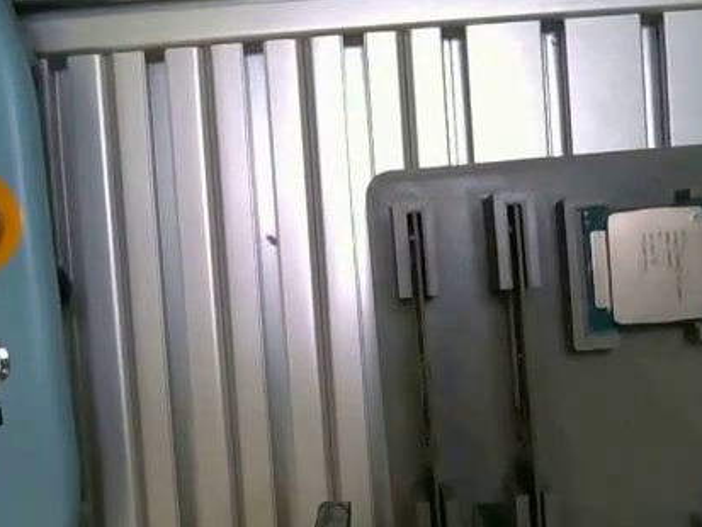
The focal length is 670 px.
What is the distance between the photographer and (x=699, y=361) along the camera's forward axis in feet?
0.842

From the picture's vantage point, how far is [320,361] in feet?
0.892

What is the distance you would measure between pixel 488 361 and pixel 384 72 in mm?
123

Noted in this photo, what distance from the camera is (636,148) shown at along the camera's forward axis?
0.866 ft

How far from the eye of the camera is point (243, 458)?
0.270 metres

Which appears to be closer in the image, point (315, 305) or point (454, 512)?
point (454, 512)

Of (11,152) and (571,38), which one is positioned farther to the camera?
(571,38)

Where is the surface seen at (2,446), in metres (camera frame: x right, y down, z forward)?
(-0.123, 0.065, 0.232)

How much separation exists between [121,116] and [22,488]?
0.489 feet

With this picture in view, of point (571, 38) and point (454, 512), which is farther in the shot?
point (571, 38)

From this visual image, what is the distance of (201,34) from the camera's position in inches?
10.96

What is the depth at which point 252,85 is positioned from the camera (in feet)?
0.918

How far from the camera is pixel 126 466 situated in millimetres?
271

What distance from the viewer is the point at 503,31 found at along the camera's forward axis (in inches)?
10.80

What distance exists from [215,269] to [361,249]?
60mm

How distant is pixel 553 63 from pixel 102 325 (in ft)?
0.695

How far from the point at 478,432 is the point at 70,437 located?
0.500ft

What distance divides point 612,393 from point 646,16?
6.00 inches

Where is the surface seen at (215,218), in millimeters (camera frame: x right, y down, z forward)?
(-55, -18, 277)

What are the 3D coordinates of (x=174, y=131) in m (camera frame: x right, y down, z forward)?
(-0.072, -0.053, 0.278)

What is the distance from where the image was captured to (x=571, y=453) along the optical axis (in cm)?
25.6
